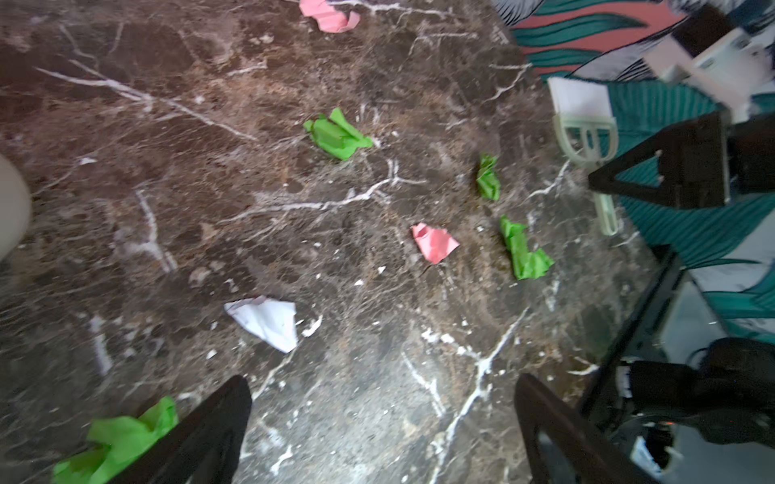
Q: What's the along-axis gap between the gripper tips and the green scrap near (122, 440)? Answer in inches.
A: 1.4
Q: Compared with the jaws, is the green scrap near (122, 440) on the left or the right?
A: left
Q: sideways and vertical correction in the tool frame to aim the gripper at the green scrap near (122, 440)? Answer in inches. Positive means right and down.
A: (-6.1, 3.6)
